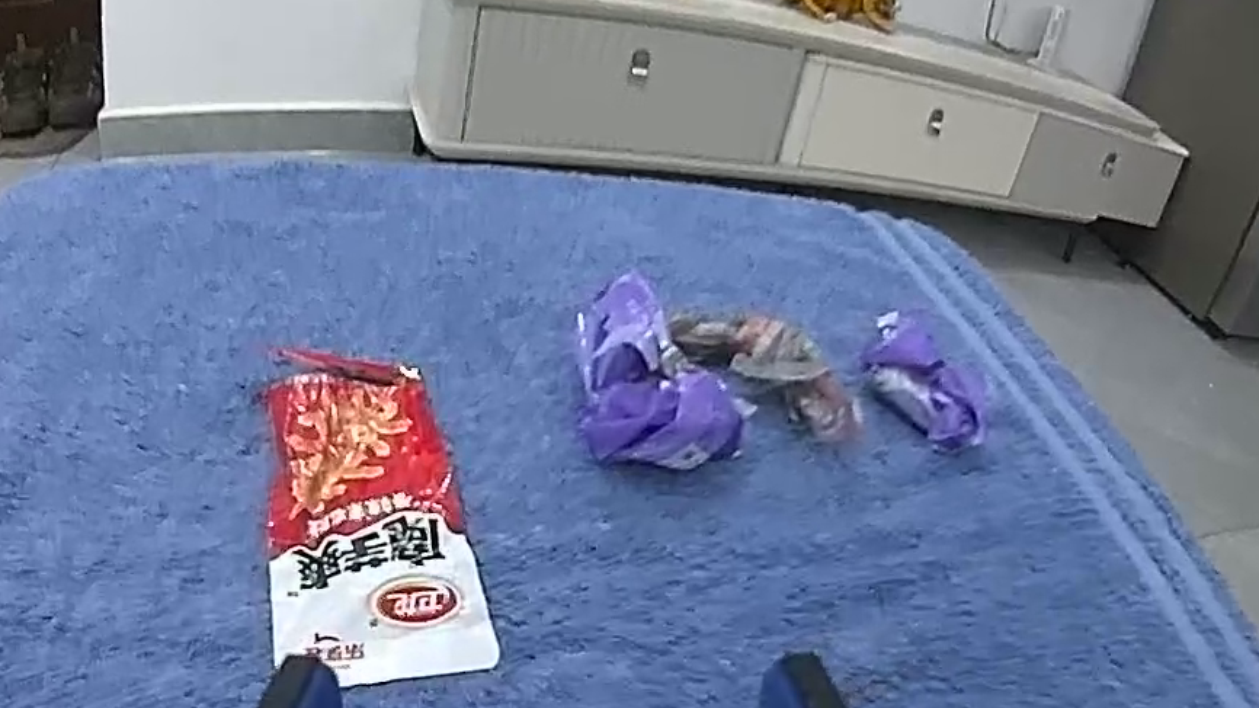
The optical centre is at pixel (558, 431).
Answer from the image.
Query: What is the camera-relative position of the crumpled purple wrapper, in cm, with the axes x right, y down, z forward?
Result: [3.3, -1.3, 30.5]
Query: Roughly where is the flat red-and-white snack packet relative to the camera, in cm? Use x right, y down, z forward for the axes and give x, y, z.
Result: [-5.6, 2.9, 27.5]
